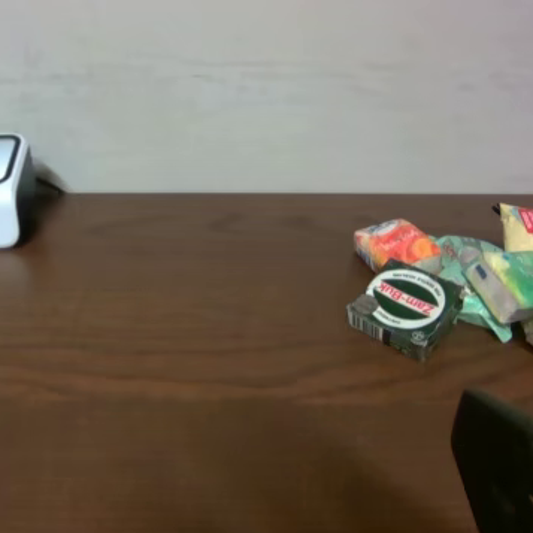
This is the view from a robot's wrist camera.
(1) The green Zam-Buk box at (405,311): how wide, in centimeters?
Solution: 6.4 cm
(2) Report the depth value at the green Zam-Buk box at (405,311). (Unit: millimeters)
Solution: It's 357 mm away.
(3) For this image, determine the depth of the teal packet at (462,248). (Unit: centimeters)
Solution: Maybe 42.8 cm.
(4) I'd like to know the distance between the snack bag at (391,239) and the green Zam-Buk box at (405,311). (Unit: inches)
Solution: Looks like 4.0 in.
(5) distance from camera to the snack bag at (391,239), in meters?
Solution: Maybe 0.438 m.
